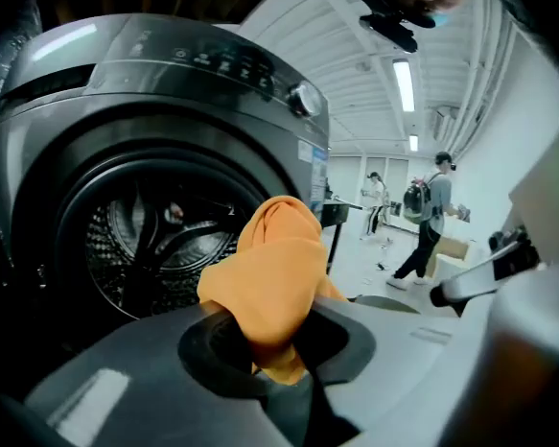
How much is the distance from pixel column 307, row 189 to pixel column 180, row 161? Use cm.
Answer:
about 19.9 centimetres
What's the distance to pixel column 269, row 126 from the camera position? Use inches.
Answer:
about 6.9 inches
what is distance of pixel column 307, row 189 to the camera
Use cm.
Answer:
about 25.2 centimetres
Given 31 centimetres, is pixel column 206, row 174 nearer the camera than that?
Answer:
yes
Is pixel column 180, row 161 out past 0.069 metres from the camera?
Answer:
yes
